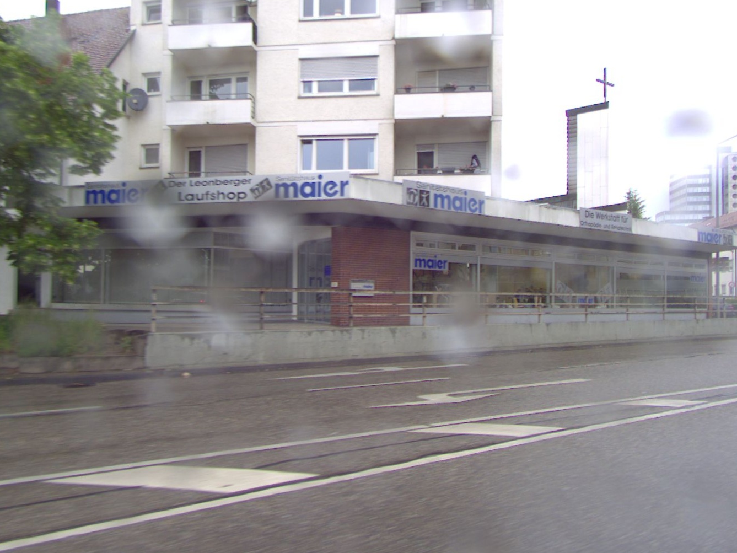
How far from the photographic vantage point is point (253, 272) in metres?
16.6

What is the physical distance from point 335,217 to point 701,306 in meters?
20.6

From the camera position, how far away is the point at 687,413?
6949 mm

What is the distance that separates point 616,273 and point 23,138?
24006mm

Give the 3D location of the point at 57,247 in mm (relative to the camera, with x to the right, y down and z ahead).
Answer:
(-6023, -536, 9935)

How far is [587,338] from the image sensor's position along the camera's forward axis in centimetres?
1861

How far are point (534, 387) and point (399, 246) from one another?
8.16 meters

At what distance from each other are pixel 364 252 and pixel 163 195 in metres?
5.65

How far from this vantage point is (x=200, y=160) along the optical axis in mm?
21111

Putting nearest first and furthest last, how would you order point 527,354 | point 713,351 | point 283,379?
point 283,379 < point 527,354 < point 713,351

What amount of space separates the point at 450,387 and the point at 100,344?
694cm

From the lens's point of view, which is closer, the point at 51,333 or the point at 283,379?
the point at 51,333

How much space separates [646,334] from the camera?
20.7m

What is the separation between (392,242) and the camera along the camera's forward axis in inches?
629

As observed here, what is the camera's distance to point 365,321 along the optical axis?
50.4ft

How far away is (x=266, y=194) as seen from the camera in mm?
13521

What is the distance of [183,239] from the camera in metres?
15.3

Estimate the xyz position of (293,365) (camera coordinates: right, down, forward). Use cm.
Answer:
(-163, 184, 1161)

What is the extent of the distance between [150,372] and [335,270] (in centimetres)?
630

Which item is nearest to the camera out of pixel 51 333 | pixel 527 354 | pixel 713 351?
pixel 51 333

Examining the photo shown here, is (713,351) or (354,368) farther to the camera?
(713,351)

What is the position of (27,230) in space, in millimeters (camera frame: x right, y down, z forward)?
(-6412, -835, 9590)

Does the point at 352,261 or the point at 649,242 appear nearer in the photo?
the point at 352,261
